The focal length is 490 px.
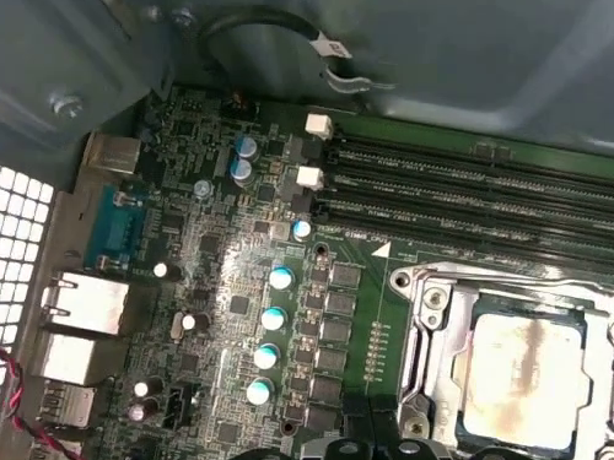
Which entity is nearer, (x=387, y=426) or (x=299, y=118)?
(x=387, y=426)

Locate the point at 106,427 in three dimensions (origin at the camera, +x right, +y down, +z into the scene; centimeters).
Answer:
(-7.2, 7.1, 17.8)

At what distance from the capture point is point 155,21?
0.461ft

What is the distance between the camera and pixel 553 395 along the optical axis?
166 millimetres

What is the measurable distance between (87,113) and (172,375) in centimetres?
9.8

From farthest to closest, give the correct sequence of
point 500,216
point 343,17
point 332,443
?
point 500,216 > point 343,17 > point 332,443

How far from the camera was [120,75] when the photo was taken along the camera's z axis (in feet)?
0.447

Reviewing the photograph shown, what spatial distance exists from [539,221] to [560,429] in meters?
0.075

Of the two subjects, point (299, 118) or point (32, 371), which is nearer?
point (32, 371)

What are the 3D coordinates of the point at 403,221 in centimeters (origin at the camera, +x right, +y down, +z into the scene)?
(3.7, -0.3, 18.5)

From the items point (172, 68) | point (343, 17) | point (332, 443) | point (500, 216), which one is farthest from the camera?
point (500, 216)

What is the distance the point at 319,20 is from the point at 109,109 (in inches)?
2.64

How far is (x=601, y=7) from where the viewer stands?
11.1cm

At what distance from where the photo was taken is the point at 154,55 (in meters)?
0.146

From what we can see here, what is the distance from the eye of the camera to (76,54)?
11.9 centimetres

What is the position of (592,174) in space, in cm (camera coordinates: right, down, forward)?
(11.2, -2.2, 18.3)

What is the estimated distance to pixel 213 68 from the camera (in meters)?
0.160

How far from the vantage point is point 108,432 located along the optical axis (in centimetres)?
17.8

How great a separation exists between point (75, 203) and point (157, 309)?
0.049 metres

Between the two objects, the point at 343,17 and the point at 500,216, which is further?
the point at 500,216

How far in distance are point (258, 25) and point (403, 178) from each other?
0.078 meters

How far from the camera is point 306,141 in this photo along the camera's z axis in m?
0.175

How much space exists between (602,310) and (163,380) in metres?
0.163
